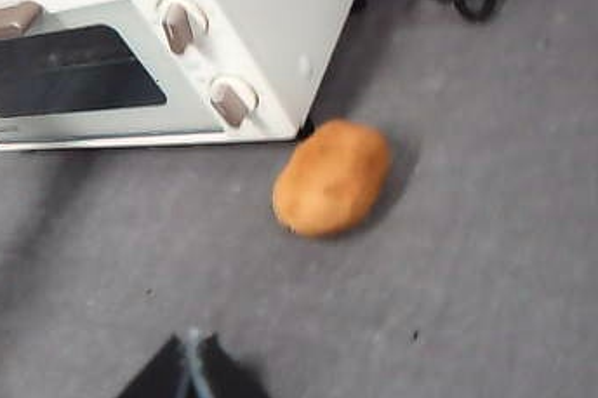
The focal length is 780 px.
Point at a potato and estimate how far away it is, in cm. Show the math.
Location: (332, 178)
Edge pixels: (302, 236), (358, 125)
Apparent size = √((358 − 302)² + (236 − 125)²) = 124 px
Real size ≈ 8.2 cm
Distance from the camera = focal length × real size ÷ apparent size = 780 × 8.2 ÷ 124 = 51.6 cm
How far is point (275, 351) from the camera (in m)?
0.510
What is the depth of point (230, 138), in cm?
61.2
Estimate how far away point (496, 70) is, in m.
0.560
